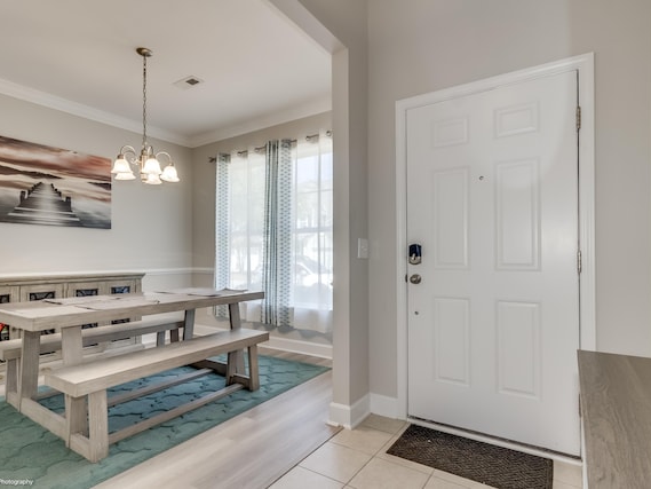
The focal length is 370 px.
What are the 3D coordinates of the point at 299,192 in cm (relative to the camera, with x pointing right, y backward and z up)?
(-28, -391, 54)

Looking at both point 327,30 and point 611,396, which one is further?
point 327,30

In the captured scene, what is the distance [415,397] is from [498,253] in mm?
998

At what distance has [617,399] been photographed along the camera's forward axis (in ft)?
2.43

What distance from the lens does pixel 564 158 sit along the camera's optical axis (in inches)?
73.0

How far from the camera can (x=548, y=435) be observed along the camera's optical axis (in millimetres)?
1882

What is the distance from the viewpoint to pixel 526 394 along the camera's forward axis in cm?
194

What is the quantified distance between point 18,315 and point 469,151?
2.61 m

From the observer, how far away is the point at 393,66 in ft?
7.77

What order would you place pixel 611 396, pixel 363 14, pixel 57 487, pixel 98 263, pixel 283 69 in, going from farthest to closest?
1. pixel 98 263
2. pixel 283 69
3. pixel 363 14
4. pixel 57 487
5. pixel 611 396

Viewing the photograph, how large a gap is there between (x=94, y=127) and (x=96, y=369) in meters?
2.97

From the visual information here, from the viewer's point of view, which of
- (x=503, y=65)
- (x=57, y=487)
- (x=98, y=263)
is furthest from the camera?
(x=98, y=263)

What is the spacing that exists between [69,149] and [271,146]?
2.00 m

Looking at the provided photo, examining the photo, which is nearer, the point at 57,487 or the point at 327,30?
the point at 57,487

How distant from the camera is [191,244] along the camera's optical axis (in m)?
4.93

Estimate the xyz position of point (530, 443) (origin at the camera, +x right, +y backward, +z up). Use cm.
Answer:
(106, -192, -103)

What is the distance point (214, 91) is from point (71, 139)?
61.2 inches

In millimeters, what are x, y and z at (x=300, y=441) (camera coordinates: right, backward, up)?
(-142, -2078, -1105)

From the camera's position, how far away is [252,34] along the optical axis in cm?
261

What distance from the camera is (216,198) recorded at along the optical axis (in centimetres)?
458

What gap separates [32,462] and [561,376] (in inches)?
106

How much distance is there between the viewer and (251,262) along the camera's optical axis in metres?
4.31
